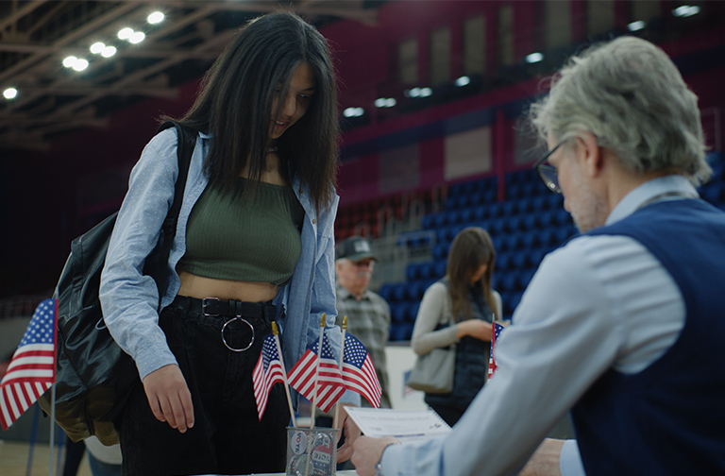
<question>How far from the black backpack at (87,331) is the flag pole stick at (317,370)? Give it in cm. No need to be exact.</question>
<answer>About 46 cm.</answer>
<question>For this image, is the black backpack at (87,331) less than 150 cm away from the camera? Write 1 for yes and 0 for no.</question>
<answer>0</answer>
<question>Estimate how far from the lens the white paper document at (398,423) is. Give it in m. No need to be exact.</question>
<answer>It's roughly 1.85 m from the lens.</answer>
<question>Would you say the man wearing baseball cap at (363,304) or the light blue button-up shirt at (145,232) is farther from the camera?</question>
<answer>the man wearing baseball cap</answer>
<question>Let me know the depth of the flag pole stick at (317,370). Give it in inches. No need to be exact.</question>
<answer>78 in or so.</answer>
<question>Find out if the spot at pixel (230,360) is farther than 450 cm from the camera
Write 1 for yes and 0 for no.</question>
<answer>0</answer>
